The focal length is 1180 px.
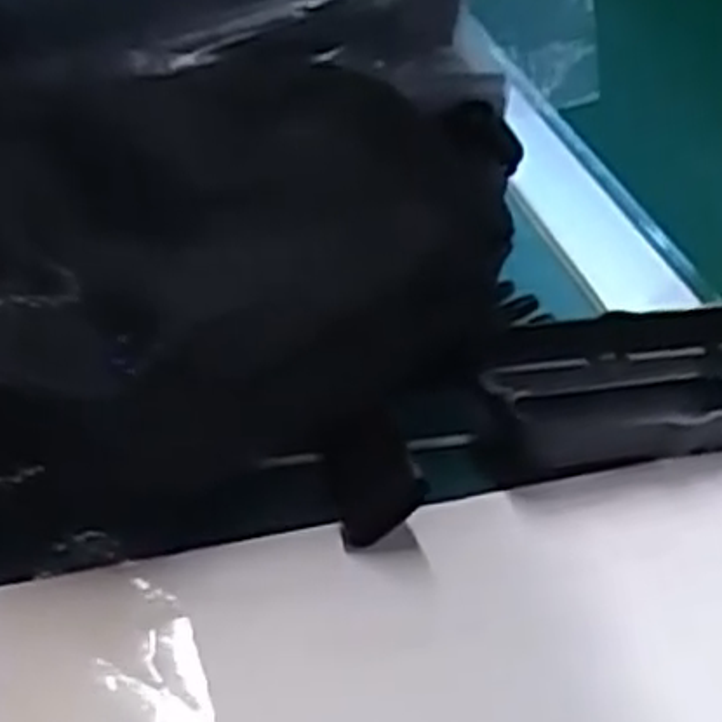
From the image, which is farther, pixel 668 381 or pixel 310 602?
pixel 668 381

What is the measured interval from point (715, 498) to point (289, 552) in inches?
5.12

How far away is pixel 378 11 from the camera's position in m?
0.42

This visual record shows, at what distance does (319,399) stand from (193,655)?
0.09 m

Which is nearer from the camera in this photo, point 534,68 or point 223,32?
point 223,32

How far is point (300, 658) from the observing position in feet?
1.01

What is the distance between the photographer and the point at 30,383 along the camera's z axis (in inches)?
12.01

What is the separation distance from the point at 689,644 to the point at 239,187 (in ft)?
0.59

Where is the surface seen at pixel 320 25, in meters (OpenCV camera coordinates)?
(-0.014, -0.116, 0.409)

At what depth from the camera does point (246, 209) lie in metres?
0.35

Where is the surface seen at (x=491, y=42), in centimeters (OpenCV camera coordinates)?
(4.9, -12.0, 45.1)

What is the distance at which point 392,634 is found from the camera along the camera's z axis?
0.31m

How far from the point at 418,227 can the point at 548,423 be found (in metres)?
0.08

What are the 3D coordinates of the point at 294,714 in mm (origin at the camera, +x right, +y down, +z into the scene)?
(-17, 89, 297)

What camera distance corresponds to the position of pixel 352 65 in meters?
0.42

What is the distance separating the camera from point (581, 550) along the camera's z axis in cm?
34.1

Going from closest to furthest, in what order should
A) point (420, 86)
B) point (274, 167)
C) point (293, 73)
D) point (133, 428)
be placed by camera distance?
point (133, 428) < point (274, 167) < point (293, 73) < point (420, 86)

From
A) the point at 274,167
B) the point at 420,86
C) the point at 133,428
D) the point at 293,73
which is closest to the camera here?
the point at 133,428

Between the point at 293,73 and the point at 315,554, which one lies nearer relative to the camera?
the point at 315,554

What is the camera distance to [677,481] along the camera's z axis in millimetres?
373

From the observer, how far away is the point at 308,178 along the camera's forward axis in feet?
1.17

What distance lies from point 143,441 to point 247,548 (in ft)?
0.14

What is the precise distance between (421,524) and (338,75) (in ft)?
0.52
